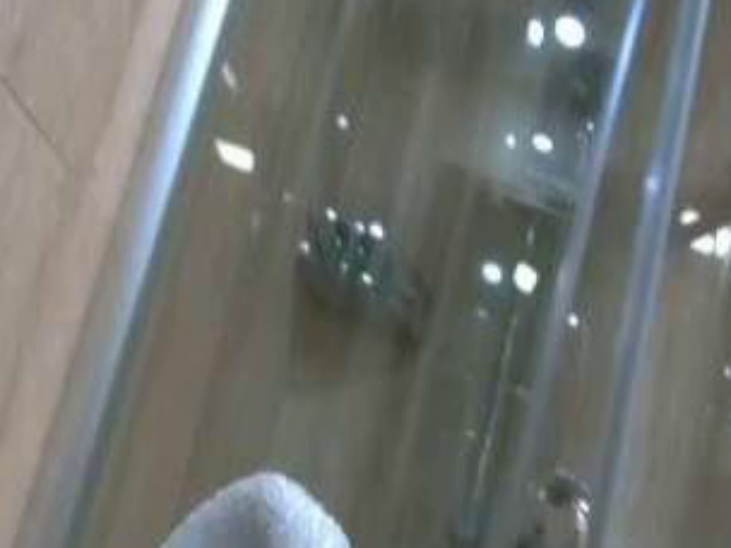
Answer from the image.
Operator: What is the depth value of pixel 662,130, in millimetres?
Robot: 714
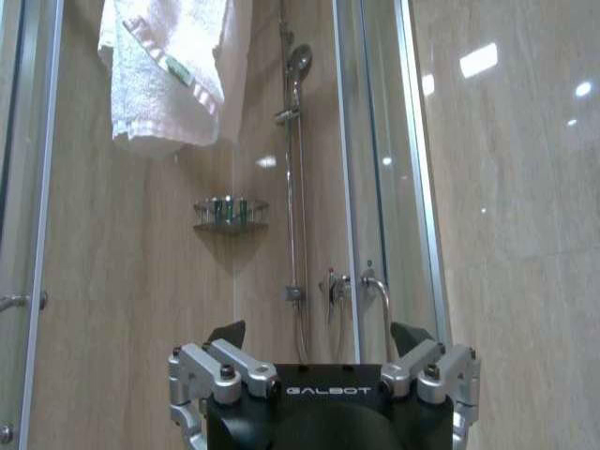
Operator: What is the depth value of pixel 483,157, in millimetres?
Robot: 812
